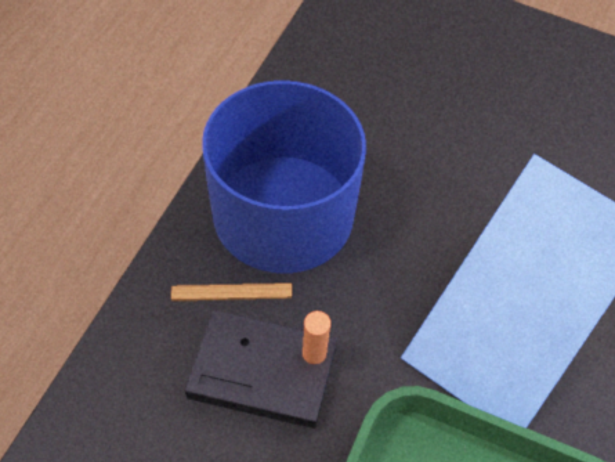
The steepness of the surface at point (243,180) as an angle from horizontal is 0°.
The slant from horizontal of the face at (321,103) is 90°.
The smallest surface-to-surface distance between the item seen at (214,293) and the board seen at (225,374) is 19mm.
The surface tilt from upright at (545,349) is 57°.
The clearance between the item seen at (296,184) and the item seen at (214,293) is 13mm.
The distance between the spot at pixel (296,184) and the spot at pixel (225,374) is 215mm.
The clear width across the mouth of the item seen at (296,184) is 133mm.
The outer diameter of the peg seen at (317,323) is 20mm.
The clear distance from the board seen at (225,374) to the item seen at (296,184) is 58mm.
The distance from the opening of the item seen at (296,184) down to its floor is 106mm.
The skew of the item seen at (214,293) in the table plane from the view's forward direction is 85°.
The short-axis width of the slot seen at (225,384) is 9mm.
